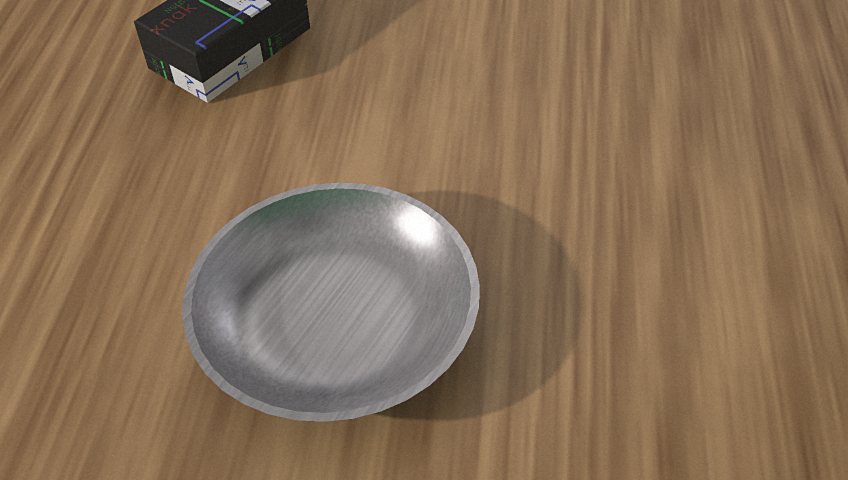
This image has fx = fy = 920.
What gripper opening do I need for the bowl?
0.099 metres

